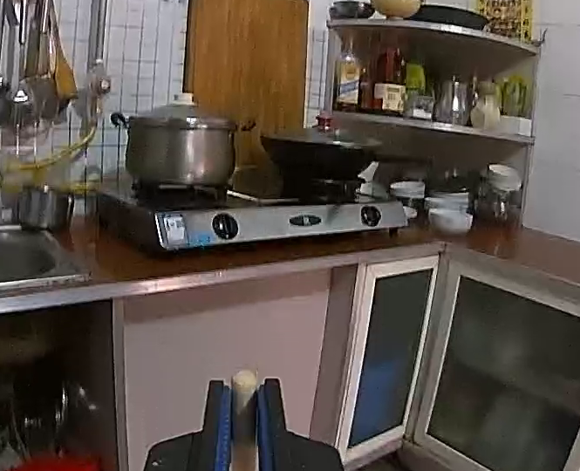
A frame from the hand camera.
### Is it the case that point (554, 114) is closer to the camera than point (151, 389)? (yes/no)
no

### depth from camera for point (149, 407)
About 1.000 metres.

### which of point (303, 402) and point (153, 139) does the camera see from farther away
Probably point (303, 402).

